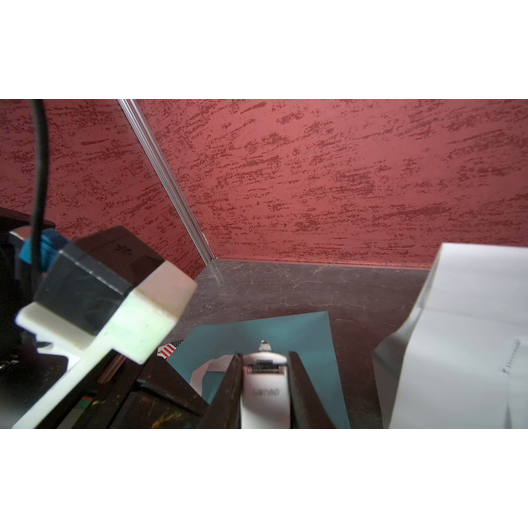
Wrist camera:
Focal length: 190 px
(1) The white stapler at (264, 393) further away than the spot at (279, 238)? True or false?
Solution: False
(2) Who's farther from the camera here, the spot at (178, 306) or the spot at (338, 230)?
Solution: The spot at (338, 230)
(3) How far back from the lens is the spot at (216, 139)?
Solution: Approx. 47.5 cm
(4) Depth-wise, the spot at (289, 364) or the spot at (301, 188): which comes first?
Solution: The spot at (289, 364)
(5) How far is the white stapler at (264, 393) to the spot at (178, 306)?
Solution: Approx. 4.7 cm
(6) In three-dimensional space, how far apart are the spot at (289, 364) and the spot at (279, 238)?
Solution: Approx. 51.1 cm
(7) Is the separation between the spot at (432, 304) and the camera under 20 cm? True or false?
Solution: True
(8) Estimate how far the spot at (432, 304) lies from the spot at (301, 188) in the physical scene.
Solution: Approx. 39.1 cm
